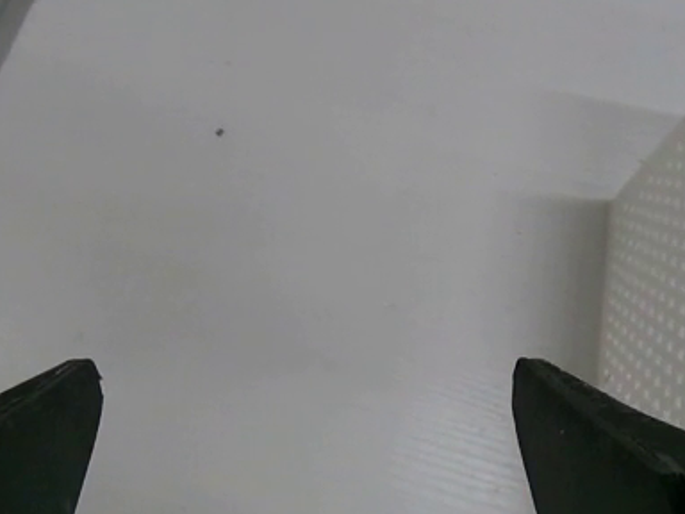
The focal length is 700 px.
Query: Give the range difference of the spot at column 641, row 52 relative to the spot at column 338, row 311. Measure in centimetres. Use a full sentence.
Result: How much farther the spot at column 641, row 52 is than the spot at column 338, row 311 from the camera: 7.3cm.
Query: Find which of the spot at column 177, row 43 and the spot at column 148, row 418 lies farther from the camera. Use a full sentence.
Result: Measured from the camera, the farther of the spot at column 177, row 43 and the spot at column 148, row 418 is the spot at column 177, row 43.
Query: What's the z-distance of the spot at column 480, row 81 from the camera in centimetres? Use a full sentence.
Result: Relative to the camera, the spot at column 480, row 81 sits at a depth of 40.9cm.
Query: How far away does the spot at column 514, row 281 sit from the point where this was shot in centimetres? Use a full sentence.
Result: The distance from the camera to the spot at column 514, row 281 is 36.0cm.
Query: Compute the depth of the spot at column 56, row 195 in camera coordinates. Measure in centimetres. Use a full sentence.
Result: The camera's distance to the spot at column 56, row 195 comes out to 36.8cm.
